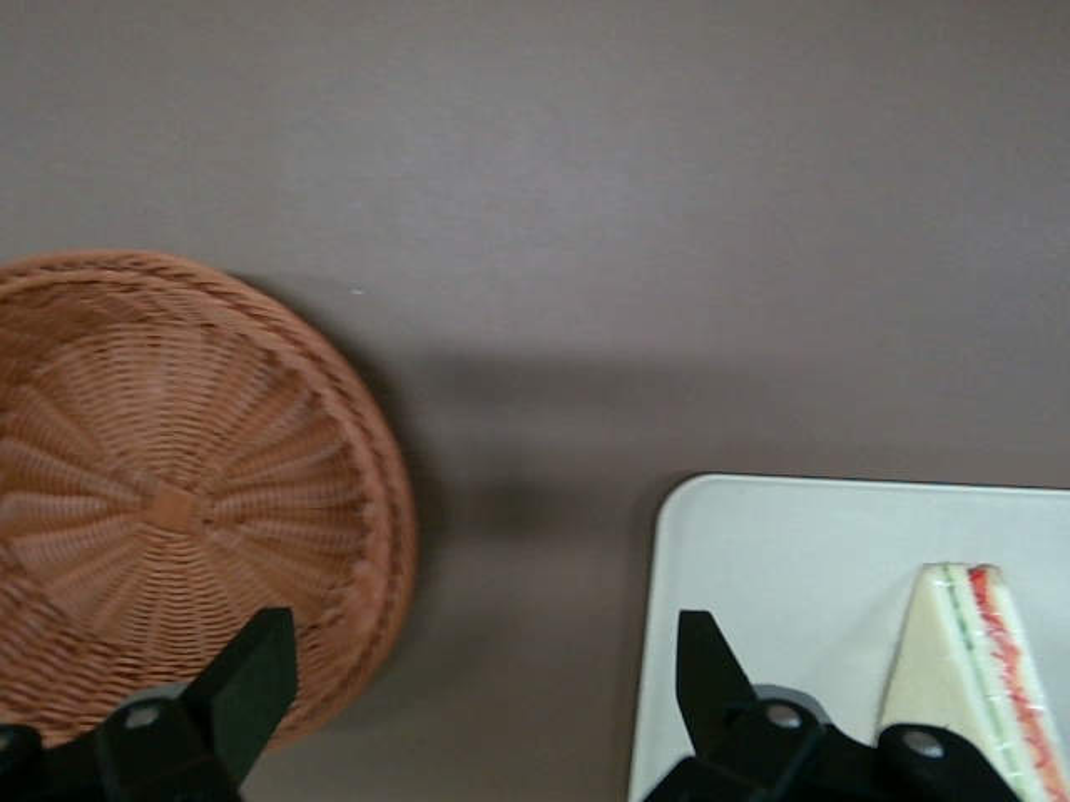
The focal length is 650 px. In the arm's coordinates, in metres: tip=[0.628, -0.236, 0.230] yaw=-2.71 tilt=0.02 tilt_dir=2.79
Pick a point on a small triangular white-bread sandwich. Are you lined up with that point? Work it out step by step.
Small triangular white-bread sandwich: at (963, 675)
Spot straight below the gripper: (511, 428)
Gap right in the image ≈ 0.260 m
Gap up in the image ≈ -0.142 m
Image right, in the arm's axes = (cos(yaw), sin(yaw)) = (cos(-2.71), sin(-2.71)) = (-0.908, -0.418)
Image up, in the arm's axes = (-sin(yaw), cos(yaw)) = (0.418, -0.908)
Move = gap right × image right + gap up × image up = 0.260 × (-0.908, -0.418) + (-0.142) × (0.418, -0.908) = (-0.295, 0.020) m
Goal = tip + move = (0.628, -0.236) + (-0.295, 0.020) = (0.333, -0.216) m
Distance to move = √((-0.295)² + 0.020²) = 0.296 m
Lined up (within 0.02 m)? 0.296 ≥ 0.02, so no
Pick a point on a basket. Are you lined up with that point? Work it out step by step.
Basket: at (203, 472)
Spot straight below the gripper: (511, 428)
Gap right in the image ≈ -0.180 m
Gap up in the image ≈ -0.021 m
Image right, in the arm's axes = (cos(yaw), sin(yaw)) = (cos(-2.71), sin(-2.71)) = (-0.908, -0.418)
Image up, in the arm's axes = (-sin(yaw), cos(yaw)) = (0.418, -0.908)
Move = gap right × image right + gap up × image up = -0.180 × (-0.908, -0.418) + (-0.021) × (0.418, -0.908) = (0.155, 0.094) m
Goal = tip + move = (0.628, -0.236) + (0.155, 0.094) = (0.783, -0.142) m
Distance to move = √(0.155² + 0.094²) = 0.181 m
Lined up (within 0.02 m)? 0.181 ≥ 0.02, so no
